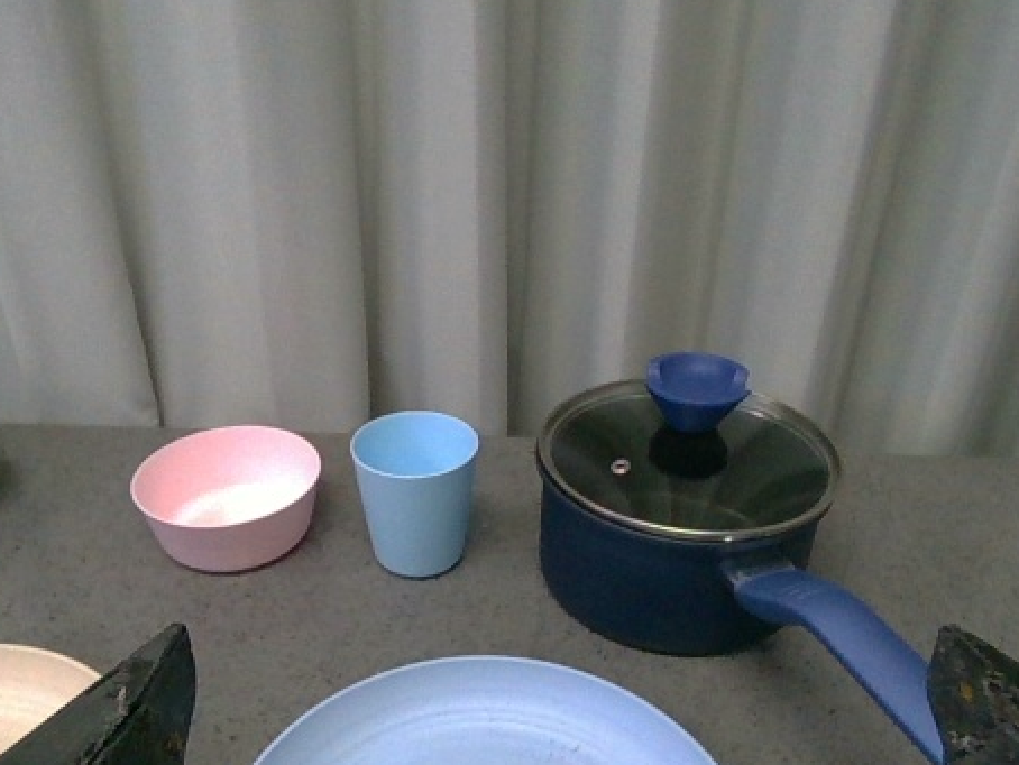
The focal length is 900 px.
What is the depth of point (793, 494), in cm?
48.2
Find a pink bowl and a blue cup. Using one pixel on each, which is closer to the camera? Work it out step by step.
Pink bowl: pixel (223, 494), depth ≈ 62.4 cm
Blue cup: pixel (411, 528), depth ≈ 53.5 cm
Comparison: 53.5 < 62.4
Closer: blue cup
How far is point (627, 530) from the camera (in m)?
0.46
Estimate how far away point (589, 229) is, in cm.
66.8
